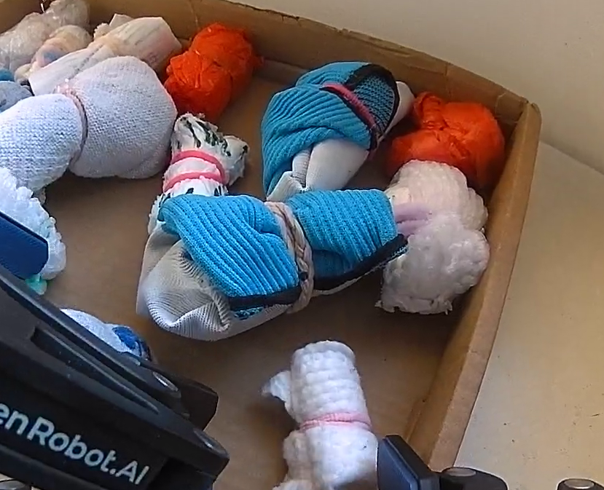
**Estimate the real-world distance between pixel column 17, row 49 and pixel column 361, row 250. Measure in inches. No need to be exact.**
9 inches

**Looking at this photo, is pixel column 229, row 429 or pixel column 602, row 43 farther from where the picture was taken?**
pixel column 602, row 43

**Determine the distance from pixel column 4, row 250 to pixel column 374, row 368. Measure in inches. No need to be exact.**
6 inches

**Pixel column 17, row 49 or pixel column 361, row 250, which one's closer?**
pixel column 361, row 250

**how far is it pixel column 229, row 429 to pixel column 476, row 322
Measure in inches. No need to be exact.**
4 inches

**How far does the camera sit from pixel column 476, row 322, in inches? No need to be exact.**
7 inches

